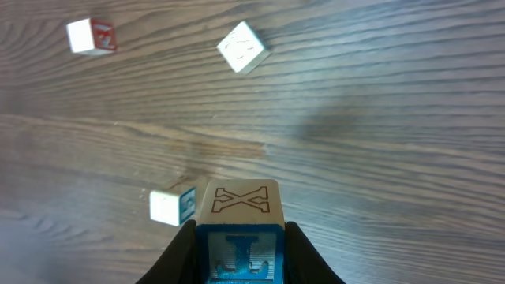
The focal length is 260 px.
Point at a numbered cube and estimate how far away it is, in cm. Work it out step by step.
Position in the image: (241, 222)
Opposite edges: (196, 231), (283, 231)
Apparent size = 283 - 196 = 87 px
True size ≈ 2.9 cm
Depth = focal length · true size / apparent size = 260 · 2.9 / 87 = 8.7 cm
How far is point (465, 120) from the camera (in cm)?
19.6
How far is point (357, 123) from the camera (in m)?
0.222
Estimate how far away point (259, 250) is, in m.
0.085
